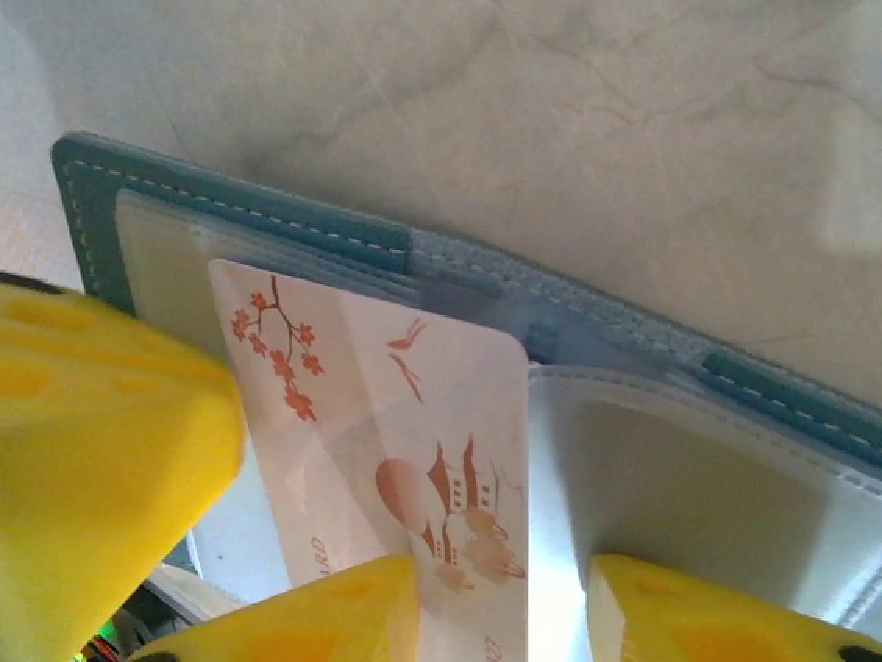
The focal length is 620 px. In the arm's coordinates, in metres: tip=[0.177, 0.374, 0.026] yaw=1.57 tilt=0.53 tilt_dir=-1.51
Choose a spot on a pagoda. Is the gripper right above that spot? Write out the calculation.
Pagoda: at (470, 491)
Where the gripper would land: (502, 586)
Gap right in the image ≈ -0.004 m
Gap up in the image ≈ 0.018 m
Image right, in the arm's axes = (cos(yaw), sin(yaw)) = (cos(1.57), sin(1.57)) = (0.001, 1.000)
Image up, in the arm's axes = (-sin(yaw), cos(yaw)) = (-1.000, 0.001)
Move = gap right * image right + gap up * image up = -0.004 * (0.001, 1.000) + 0.018 * (-1.000, 0.001) = (-0.018, -0.004) m
Goal = tip + move = (0.177, 0.374) + (-0.018, -0.004) = (0.159, 0.370) m
Length of the move = sqrt((-0.018)^2 + (-0.004)^2) = 0.018 m
Lined up (within 0.02 m)? 0.018 < 0.02, so yes
